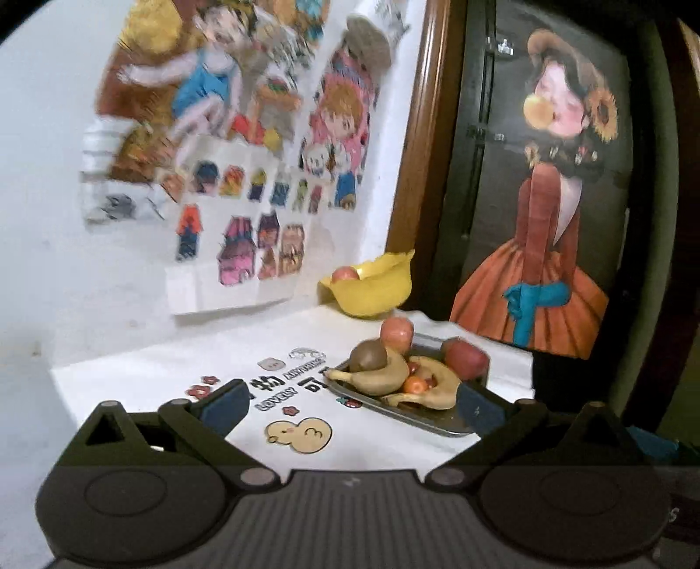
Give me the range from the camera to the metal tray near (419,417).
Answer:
34.9 cm, roughly.
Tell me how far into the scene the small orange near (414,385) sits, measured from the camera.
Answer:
Close to 39.9 cm.
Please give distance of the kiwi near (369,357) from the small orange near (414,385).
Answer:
Around 7.1 cm.
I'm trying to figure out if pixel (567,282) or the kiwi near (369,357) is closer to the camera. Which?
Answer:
It looks like the kiwi near (369,357) is nearer.
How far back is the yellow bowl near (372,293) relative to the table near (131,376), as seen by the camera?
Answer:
35.0 cm more distance.
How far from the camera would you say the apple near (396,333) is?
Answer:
The depth is 51.1 cm.
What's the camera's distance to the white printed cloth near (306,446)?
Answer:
29.0 cm.
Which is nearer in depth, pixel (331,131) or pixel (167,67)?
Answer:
Pixel (167,67) is closer to the camera.
